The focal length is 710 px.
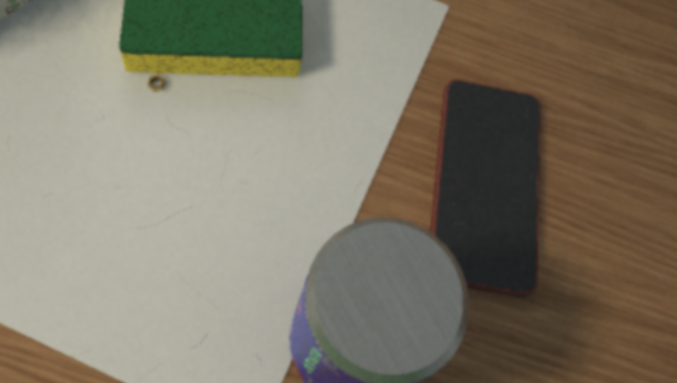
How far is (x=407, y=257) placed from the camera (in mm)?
326

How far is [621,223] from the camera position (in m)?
0.471

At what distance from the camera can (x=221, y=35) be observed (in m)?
0.447

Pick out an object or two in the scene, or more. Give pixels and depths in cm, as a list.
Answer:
- phone [489, 185]: 45.9 cm
- can [376, 312]: 31.6 cm
- sponge [212, 17]: 45.1 cm

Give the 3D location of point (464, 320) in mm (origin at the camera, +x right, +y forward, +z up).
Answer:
(56, 321, -56)

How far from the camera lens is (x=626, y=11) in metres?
0.537

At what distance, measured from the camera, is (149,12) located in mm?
447

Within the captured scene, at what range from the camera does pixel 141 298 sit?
16.31 inches

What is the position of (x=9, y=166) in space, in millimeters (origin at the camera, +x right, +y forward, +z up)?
(-195, 431, 16)

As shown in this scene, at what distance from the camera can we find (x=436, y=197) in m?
0.452

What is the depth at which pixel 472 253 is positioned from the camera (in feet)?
1.447
